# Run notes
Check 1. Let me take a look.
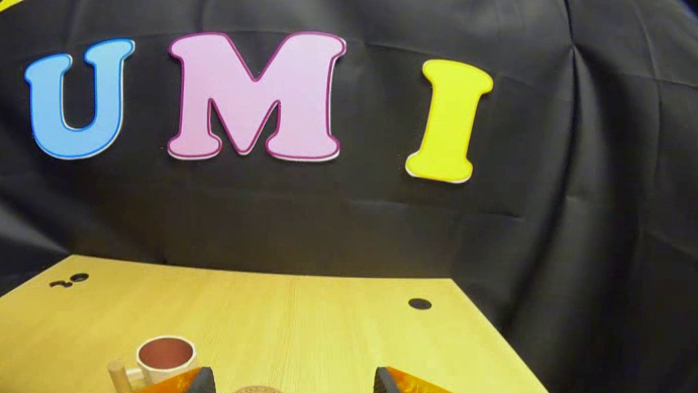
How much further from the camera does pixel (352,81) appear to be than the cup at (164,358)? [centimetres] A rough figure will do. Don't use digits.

thirty-two centimetres

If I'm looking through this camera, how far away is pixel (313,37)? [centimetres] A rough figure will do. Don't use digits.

fifty-eight centimetres

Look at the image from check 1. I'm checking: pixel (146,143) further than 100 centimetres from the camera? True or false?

false

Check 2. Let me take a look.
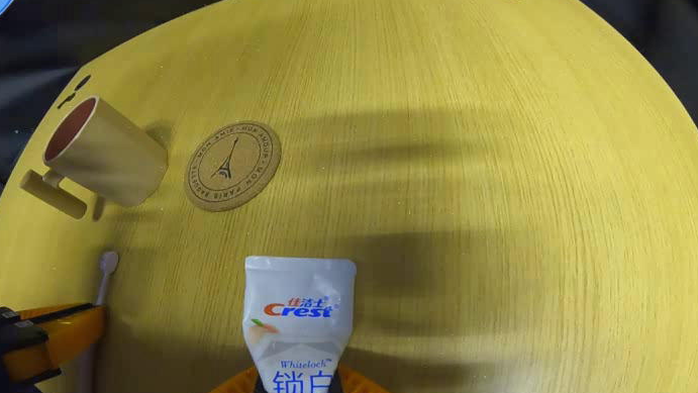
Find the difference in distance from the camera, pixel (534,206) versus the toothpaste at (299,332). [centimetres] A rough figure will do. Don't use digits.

seven centimetres

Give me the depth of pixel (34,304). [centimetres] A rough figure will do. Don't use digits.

twenty-four centimetres

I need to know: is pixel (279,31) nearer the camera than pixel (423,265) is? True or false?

false

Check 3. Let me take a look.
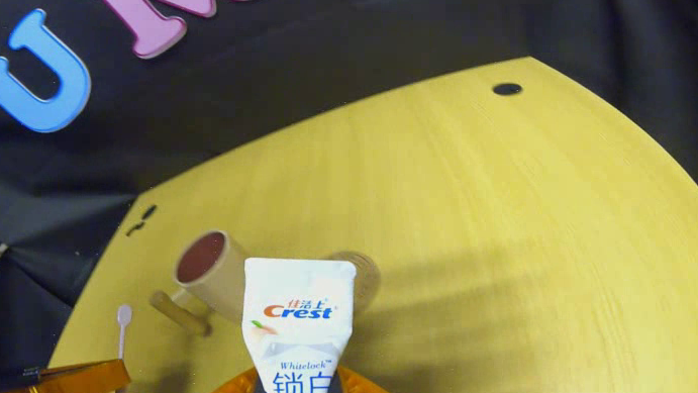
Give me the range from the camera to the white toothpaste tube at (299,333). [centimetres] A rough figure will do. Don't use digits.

twelve centimetres

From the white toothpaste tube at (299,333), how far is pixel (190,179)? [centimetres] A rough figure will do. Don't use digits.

seventy-six centimetres

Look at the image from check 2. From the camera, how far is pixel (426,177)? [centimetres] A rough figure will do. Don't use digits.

twenty-one centimetres

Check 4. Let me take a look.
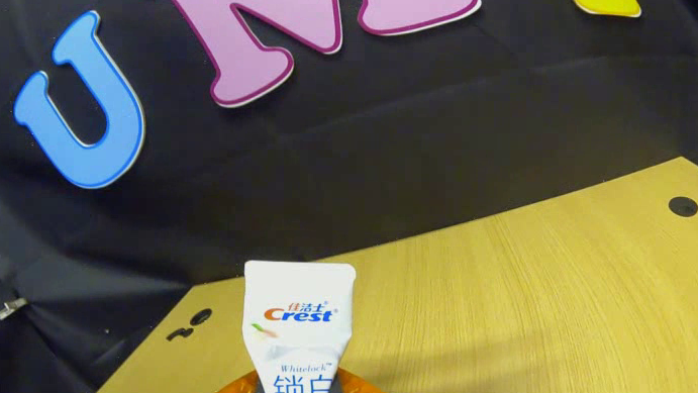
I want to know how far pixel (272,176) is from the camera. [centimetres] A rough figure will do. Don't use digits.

forty-seven centimetres

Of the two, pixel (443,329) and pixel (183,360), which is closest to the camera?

pixel (443,329)

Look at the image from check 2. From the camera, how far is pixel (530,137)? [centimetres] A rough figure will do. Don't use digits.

twenty-one centimetres

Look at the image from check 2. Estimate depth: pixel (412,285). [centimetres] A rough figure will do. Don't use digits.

eighteen centimetres

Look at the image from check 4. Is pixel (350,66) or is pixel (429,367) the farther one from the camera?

pixel (350,66)

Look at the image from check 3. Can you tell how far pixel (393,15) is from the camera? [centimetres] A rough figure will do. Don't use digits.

fifty-one centimetres

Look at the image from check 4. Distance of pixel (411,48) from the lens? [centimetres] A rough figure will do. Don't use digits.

thirty-six centimetres

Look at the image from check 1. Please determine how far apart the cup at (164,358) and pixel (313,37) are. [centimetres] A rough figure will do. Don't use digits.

sixty-eight centimetres

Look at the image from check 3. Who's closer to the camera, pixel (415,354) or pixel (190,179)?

pixel (415,354)

